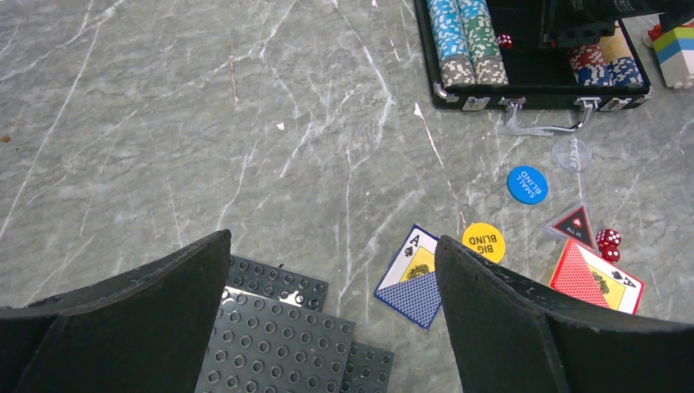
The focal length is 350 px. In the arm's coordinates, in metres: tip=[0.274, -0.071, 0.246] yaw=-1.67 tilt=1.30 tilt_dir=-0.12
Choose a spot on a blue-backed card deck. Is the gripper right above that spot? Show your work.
Blue-backed card deck: at (413, 278)
Spot straight below the gripper: (319, 305)
Error right in the image ~ 0.094 m
Error up in the image ~ 0.026 m
Image right, in the arm's axes = (cos(yaw), sin(yaw)) = (cos(-1.67), sin(-1.67)) = (-0.099, -0.995)
Image up, in the arm's axes = (-sin(yaw), cos(yaw)) = (0.995, -0.099)
Move = error right * image right + error up * image up = 0.094 * (-0.099, -0.995) + 0.026 * (0.995, -0.099) = (0.017, -0.096) m
Goal = tip + move = (0.274, -0.071) + (0.017, -0.096) = (0.291, -0.167) m
Length of the move = sqrt(0.017**2 + (-0.096)**2) = 0.097 m
Lined up (within 0.02 m)? 0.097 >= 0.02, so no
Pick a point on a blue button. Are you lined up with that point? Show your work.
Blue button: at (526, 184)
Spot straight below the gripper: (319, 305)
Error right in the image ~ 0.247 m
Error up in the image ~ 0.147 m
Image right, in the arm's axes = (cos(yaw), sin(yaw)) = (cos(-1.67), sin(-1.67)) = (-0.099, -0.995)
Image up, in the arm's axes = (-sin(yaw), cos(yaw)) = (0.995, -0.099)
Move = error right * image right + error up * image up = 0.247 * (-0.099, -0.995) + 0.147 * (0.995, -0.099) = (0.122, -0.260) m
Goal = tip + move = (0.274, -0.071) + (0.122, -0.260) = (0.396, -0.331) m
Length of the move = sqrt(0.122**2 + (-0.260)**2) = 0.287 m
Lined up (within 0.02 m)? 0.287 >= 0.02, so no
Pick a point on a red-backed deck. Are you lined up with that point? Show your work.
Red-backed deck: at (596, 286)
Spot straight below the gripper: (319, 305)
Error right in the image ~ 0.295 m
Error up in the image ~ 0.023 m
Image right, in the arm's axes = (cos(yaw), sin(yaw)) = (cos(-1.67), sin(-1.67)) = (-0.099, -0.995)
Image up, in the arm's axes = (-sin(yaw), cos(yaw)) = (0.995, -0.099)
Move = error right * image right + error up * image up = 0.295 * (-0.099, -0.995) + 0.023 * (0.995, -0.099) = (-0.006, -0.296) m
Goal = tip + move = (0.274, -0.071) + (-0.006, -0.296) = (0.268, -0.367) m
Length of the move = sqrt((-0.006)**2 + (-0.296)**2) = 0.296 m
Lined up (within 0.02 m)? 0.296 >= 0.02, so no
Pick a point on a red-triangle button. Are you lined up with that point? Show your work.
Red-triangle button: at (574, 227)
Spot straight below the gripper: (319, 305)
Error right in the image ~ 0.294 m
Error up in the image ~ 0.094 m
Image right, in the arm's axes = (cos(yaw), sin(yaw)) = (cos(-1.67), sin(-1.67)) = (-0.099, -0.995)
Image up, in the arm's axes = (-sin(yaw), cos(yaw)) = (0.995, -0.099)
Move = error right * image right + error up * image up = 0.294 * (-0.099, -0.995) + 0.094 * (0.995, -0.099) = (0.064, -0.302) m
Goal = tip + move = (0.274, -0.071) + (0.064, -0.302) = (0.338, -0.373) m
Length of the move = sqrt(0.064**2 + (-0.302)**2) = 0.309 m
Lined up (within 0.02 m)? 0.309 >= 0.02, so no
